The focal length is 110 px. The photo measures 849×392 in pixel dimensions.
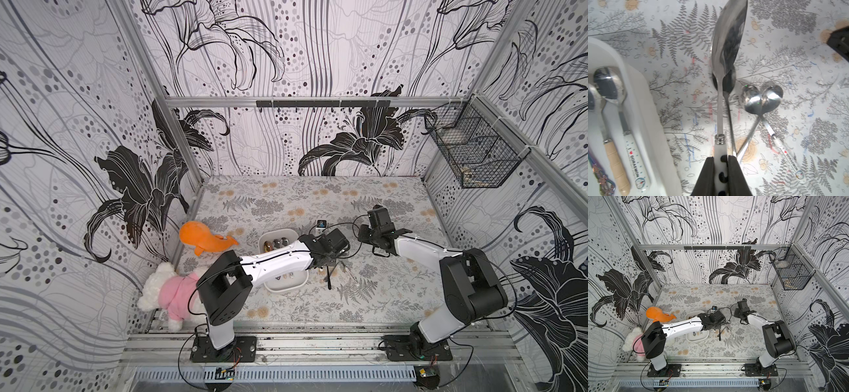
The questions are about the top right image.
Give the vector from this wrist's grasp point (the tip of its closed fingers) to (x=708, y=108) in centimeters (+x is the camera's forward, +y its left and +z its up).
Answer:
(8.7, 1.7, 3.5)

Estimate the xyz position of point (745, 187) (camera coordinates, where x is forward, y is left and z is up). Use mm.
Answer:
(61, -15, -47)

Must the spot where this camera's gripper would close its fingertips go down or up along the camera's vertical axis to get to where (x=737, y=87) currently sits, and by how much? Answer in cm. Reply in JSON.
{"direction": "up", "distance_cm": 6.8}

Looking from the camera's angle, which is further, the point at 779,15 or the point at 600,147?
the point at 779,15

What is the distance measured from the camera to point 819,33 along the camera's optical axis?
206 mm

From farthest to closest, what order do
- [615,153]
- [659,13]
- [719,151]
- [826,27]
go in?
1. [826,27]
2. [659,13]
3. [615,153]
4. [719,151]

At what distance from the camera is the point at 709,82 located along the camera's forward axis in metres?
0.185

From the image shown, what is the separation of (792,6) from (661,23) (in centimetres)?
23.7

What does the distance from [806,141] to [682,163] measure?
0.213m

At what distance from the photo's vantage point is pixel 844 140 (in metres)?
0.198

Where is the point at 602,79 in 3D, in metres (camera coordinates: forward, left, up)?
(0.147, 0.154, 0.023)

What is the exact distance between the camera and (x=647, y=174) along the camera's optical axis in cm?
16.7

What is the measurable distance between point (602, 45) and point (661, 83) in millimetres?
75

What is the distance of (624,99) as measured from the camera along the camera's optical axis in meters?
0.170

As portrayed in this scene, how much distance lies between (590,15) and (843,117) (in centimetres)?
45.8

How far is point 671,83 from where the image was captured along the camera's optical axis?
180 mm

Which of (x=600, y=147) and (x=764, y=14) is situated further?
(x=764, y=14)

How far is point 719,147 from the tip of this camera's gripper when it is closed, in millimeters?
15

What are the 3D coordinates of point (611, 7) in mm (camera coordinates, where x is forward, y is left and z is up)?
(179, 172, 137)

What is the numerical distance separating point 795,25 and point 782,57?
0.065 meters

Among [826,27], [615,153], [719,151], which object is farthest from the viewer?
[826,27]

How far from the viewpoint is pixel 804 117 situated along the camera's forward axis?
19.4cm

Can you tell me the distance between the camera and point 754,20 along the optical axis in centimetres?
19.8

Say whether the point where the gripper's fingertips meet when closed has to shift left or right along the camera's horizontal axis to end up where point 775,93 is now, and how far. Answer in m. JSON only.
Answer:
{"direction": "right", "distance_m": 0.092}

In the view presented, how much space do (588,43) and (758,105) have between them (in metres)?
0.217

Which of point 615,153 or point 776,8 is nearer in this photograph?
point 615,153

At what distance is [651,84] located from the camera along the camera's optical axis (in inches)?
6.99
